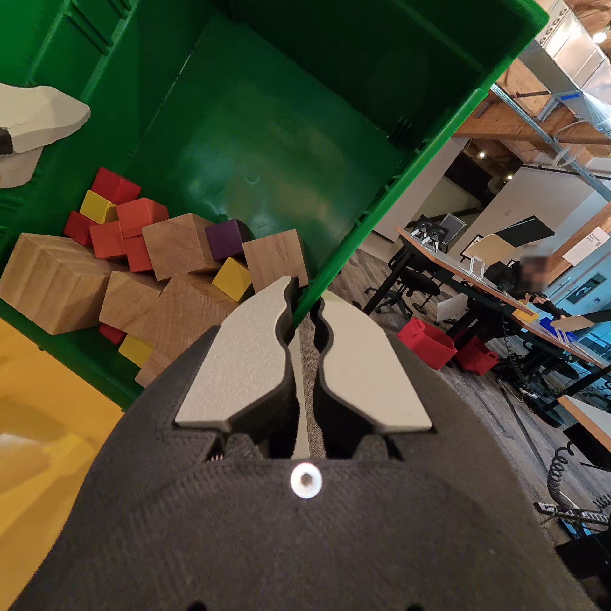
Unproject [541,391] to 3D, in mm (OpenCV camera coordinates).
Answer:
(2867, 1051, 3119)

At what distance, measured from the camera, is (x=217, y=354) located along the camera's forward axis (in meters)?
0.08

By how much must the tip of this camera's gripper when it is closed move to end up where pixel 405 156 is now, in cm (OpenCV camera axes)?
(7.4, -10.1, 4.7)

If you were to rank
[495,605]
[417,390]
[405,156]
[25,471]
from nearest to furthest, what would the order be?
1. [495,605]
2. [417,390]
3. [405,156]
4. [25,471]

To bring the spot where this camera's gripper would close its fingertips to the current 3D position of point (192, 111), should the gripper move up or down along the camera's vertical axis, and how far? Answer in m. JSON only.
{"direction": "up", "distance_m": 0.142}

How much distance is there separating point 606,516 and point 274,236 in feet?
10.07

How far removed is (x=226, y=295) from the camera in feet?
0.61

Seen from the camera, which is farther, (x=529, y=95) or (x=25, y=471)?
(x=529, y=95)

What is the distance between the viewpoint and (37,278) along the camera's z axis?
16.9cm

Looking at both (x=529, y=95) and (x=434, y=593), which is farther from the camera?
(x=529, y=95)

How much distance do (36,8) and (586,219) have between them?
7583 mm

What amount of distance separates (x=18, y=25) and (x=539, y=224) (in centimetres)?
240.1

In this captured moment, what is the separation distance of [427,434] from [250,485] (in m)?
0.04

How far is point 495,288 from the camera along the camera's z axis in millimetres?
2239

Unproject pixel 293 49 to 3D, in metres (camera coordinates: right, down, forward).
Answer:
(-0.008, -0.182, 0.182)

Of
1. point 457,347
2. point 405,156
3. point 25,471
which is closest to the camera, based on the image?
point 405,156

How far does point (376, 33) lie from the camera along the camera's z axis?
0.14m

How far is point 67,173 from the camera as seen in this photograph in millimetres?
178

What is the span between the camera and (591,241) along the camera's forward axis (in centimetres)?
307.7

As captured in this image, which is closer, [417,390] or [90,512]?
[90,512]

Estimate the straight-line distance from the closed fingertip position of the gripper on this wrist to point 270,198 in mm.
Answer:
101

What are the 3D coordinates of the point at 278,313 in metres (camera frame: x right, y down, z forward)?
(-0.011, 0.003, 0.101)

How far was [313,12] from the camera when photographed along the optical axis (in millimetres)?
153

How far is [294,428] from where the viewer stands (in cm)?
33.9

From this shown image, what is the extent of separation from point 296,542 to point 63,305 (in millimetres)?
208

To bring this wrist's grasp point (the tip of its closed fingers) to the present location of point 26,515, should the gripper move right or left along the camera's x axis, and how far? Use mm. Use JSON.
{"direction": "left", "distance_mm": 228}

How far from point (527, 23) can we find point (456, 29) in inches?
1.16
